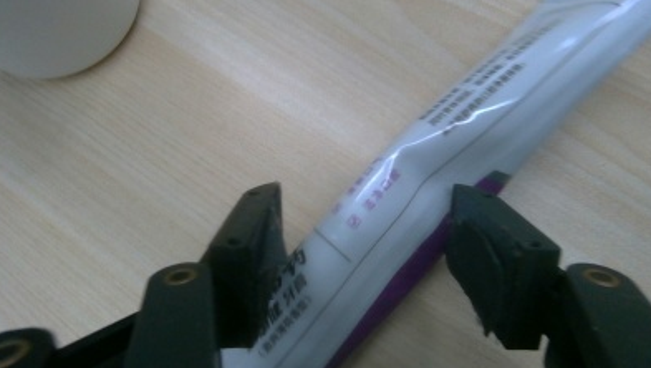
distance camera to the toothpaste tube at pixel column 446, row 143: 10.8 centimeters
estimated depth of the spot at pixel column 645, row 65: 12.7 centimeters
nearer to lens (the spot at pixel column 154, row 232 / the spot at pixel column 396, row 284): The spot at pixel column 396, row 284
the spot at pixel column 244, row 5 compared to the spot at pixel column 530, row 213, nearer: The spot at pixel column 530, row 213
